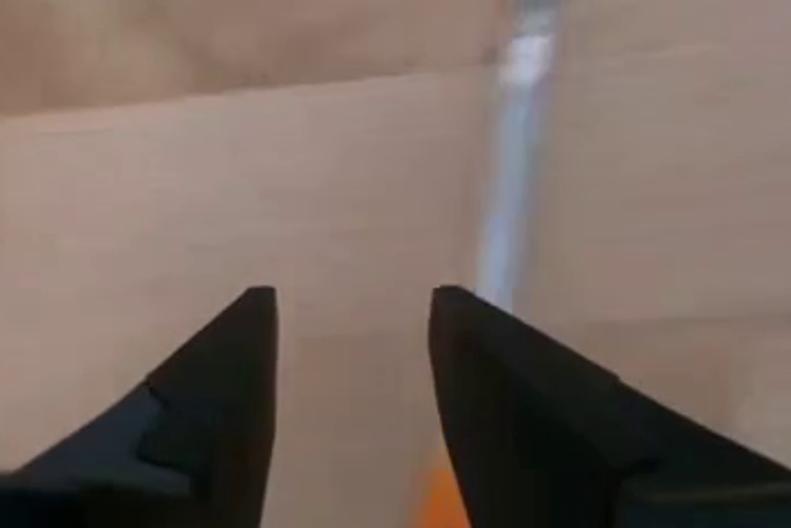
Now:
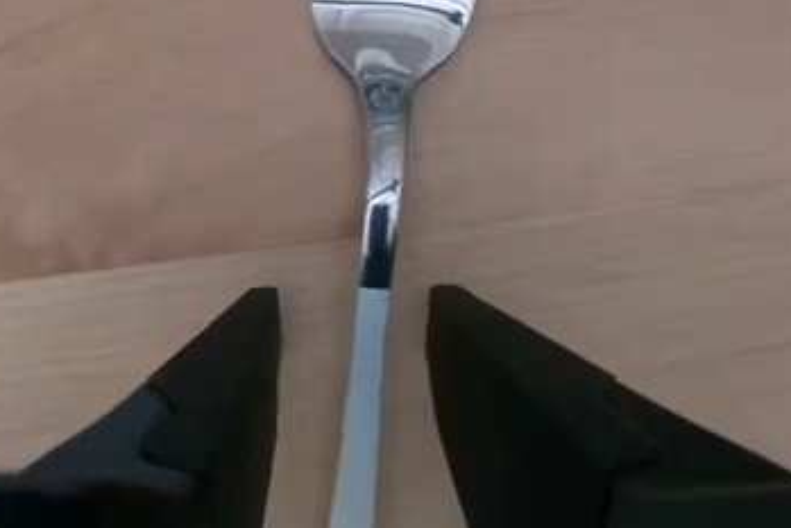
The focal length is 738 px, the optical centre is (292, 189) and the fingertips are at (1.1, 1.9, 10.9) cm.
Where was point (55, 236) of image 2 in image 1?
[235, 59]
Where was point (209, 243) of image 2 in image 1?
[364, 68]
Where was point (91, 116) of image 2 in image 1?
out of view
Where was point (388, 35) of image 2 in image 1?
out of view
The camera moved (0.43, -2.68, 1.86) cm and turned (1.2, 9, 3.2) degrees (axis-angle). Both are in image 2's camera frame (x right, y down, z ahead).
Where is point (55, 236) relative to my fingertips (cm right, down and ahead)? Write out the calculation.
Match in image 1: (235, 59)
Lens distortion: small
Without the rotation = (235, 59) rotated by (-1.2, -9, -3.2) degrees = (109, 79)
Parallax in y = 79 - 236 = -157 px
Pixels from centre = 79 - 189 = -110 px
Depth = (focal length * move down - pixels from centre * move ahead) / parallax = (738 * (-2.68) - (-110) * 1.86) / (-157) = (-1977.84 - (-204.6)) / (-157) = -1773.24 / (-157) = 11.3 cm
Right of the camera = (x - centre x) * depth / focal length = (55 - 292) * 11.3 / 738 = -3.6 cm
Down from the camera = (y - centre y) * depth / focal length = (236 - 189) * 11.3 / 738 = 0.7 cm
From the fingertips = (right, down, depth) - fingertips = (-3.6, 0.7, 11.3) - (1.1, 1.9, 10.9) = (-4.7, -1.2, 0.4) cm
Between the fingers? maybe
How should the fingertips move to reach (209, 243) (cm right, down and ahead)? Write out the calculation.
Match in image 1: (364, 68)
Lens distortion: small
Without the rotation = (364, 68) rotated by (-1.2, -9, -3.2) degrees = (241, 84)
Parallax in y = 84 - 243 = -159 px
Pixels from centre = 84 - 189 = -105 px
Depth = (focal length * move down - pixels from centre * move ahead) / parallax = (738 * (-2.68) - (-105) * 1.86) / (-159) = (-1977.84 - (-195.3)) / (-159) = -1782.54 / (-159) = 11.2 cm
Right of the camera = (x - centre x) * depth / focal length = (209 - 292) * 11.2 / 738 = -1.3 cm
Down from the camera = (y - centre y) * depth / focal length = (243 - 189) * 11.2 / 738 = 0.8 cm
From the fingertips = (right, down, depth) - fingertips = (-1.3, 0.8, 11.2) - (1.1, 1.9, 10.9) = (-2.4, -1.1, 0.3) cm
Between the fingers? maybe
